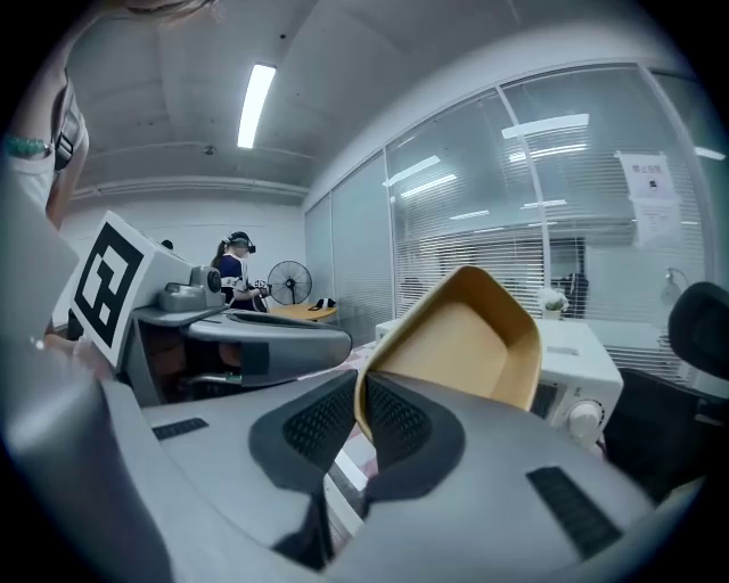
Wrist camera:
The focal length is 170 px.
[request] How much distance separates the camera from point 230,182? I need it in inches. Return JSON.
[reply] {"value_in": 76.5}
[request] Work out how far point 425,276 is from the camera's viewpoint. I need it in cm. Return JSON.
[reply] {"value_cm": 120.8}
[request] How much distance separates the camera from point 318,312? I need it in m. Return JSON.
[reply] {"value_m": 1.851}
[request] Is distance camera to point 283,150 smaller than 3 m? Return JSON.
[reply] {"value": true}
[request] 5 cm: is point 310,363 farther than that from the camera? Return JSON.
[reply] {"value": true}
